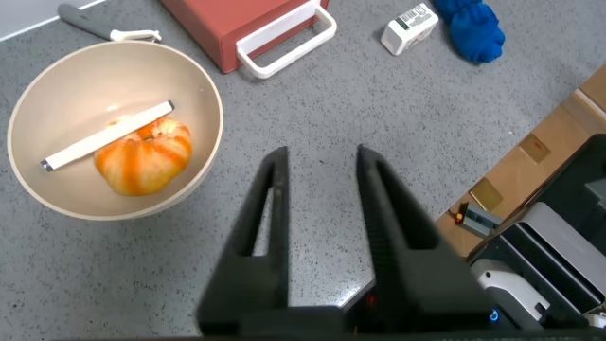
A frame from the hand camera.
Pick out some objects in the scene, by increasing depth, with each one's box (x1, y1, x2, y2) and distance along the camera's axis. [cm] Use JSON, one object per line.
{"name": "white marker", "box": [41, 100, 174, 171], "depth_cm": 32.5}
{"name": "beige bowl", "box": [8, 42, 223, 221], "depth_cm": 34.3}
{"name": "red box", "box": [162, 0, 316, 73], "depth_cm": 37.4}
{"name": "small white box", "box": [381, 3, 438, 55], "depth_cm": 46.6}
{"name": "blue crumpled object", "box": [434, 0, 506, 63], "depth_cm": 47.8}

